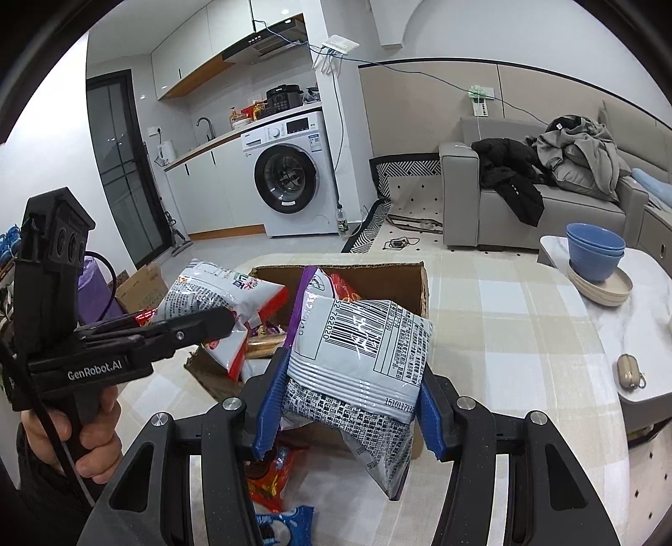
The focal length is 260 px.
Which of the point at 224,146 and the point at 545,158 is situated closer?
the point at 545,158

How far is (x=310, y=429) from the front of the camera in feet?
0.657

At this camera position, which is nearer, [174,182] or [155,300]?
[155,300]

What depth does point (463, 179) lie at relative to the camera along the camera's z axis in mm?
1233

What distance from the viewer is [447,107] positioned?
1.712 m

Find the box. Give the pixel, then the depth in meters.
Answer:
(403, 277), 0.275 meters

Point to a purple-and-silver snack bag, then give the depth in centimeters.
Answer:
(361,357), 9.7 centimeters

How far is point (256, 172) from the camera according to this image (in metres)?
1.824

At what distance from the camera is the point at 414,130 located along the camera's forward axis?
195.8 cm

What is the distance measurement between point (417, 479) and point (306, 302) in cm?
19.9

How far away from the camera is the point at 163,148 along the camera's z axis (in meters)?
2.020

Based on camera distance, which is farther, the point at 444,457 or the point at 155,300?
the point at 155,300

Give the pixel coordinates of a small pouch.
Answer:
(630, 372)

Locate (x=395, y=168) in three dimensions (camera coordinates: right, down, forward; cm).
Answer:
(42.8, -109.2, 209.8)

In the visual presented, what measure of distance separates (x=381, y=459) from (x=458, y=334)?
258mm

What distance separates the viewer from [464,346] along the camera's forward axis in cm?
29.7

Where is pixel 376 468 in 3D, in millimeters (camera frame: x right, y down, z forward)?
(13, 78, 92)

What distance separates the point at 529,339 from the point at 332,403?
0.313 meters

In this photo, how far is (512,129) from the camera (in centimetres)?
146.2

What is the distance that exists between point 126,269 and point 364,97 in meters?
2.461
